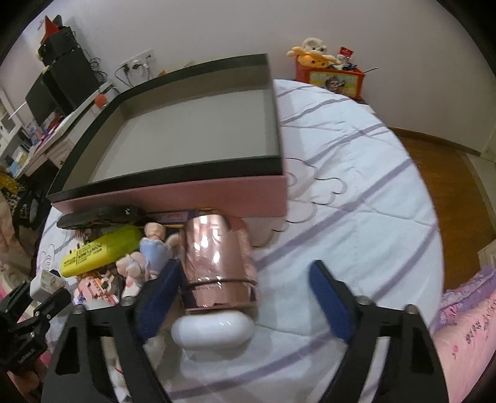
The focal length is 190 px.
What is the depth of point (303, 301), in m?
0.11
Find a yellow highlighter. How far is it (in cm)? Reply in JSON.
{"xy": [114, 245], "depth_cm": 12.5}
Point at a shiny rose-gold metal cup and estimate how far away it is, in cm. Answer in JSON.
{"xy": [219, 269], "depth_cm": 9.2}
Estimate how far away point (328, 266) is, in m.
0.12
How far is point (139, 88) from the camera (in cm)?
24.7
